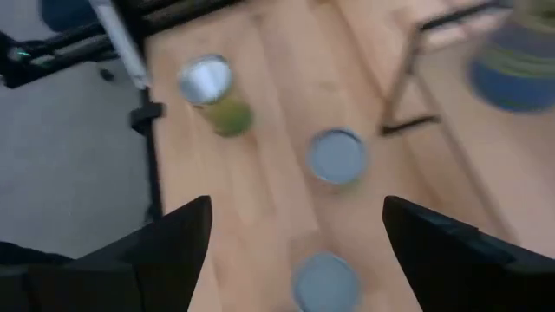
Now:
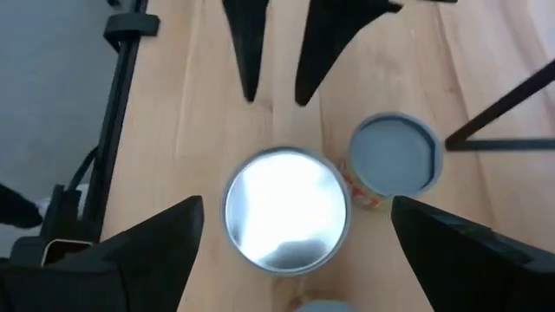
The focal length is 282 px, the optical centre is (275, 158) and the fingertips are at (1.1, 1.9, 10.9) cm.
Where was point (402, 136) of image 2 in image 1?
[340, 142]
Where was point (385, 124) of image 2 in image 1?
[328, 138]
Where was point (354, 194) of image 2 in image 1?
[320, 187]
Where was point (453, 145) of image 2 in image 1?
[386, 128]
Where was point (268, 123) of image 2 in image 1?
[258, 158]
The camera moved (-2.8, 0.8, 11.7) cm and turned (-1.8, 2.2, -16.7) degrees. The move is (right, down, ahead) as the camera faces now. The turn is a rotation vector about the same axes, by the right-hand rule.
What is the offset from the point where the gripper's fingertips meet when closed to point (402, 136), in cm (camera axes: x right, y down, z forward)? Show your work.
Same point in image 1: (340, 142)
Lens distortion: small
With the camera's turn undone = (340, 142) rotated by (1.8, -2.2, 16.7) degrees = (332, 151)
Parallax in x = 332 - 402 = -70 px
Pixels from centre = 332 - 275 = 57 px
Depth = (focal length * move right - pixels from centre * move ahead) / parallax = (282 * (-2.8) - 57 * 11.7) / (-70) = (-789.6 - 666.9) / (-70) = -1456.5 / (-70) = 20.8 cm
Right of the camera = (x - centre x) * depth / focal length = (402 - 275) * 20.8 / 282 = 9.4 cm
Down from the camera = (y - centre y) * depth / focal length = (136 - 158) * 20.8 / 282 = -1.6 cm
Offset = (right, down, depth) - fingertips = (9.4, -1.6, 20.8) - (1.1, 1.9, 10.9) = (8.3, -3.5, 9.9) cm
Between the fingers? no
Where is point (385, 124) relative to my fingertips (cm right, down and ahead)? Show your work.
Same point in image 1: (328, 138)
Lens distortion: small
With the camera's turn undone = (328, 138) rotated by (1.8, -2.2, 16.7) degrees = (322, 144)
Parallax in x = 322 - 385 = -63 px
Pixels from centre = 322 - 275 = 47 px
Depth = (focal length * move right - pixels from centre * move ahead) / parallax = (282 * (-2.8) - 47 * 11.7) / (-63) = (-789.6 - 549.9) / (-63) = -1339.5 / (-63) = 21.3 cm
Right of the camera = (x - centre x) * depth / focal length = (385 - 275) * 21.3 / 282 = 8.3 cm
Down from the camera = (y - centre y) * depth / focal length = (124 - 158) * 21.3 / 282 = -2.6 cm
Offset = (right, down, depth) - fingertips = (8.3, -2.6, 21.3) - (1.1, 1.9, 10.9) = (7.2, -4.5, 10.4) cm
Between the fingers? no
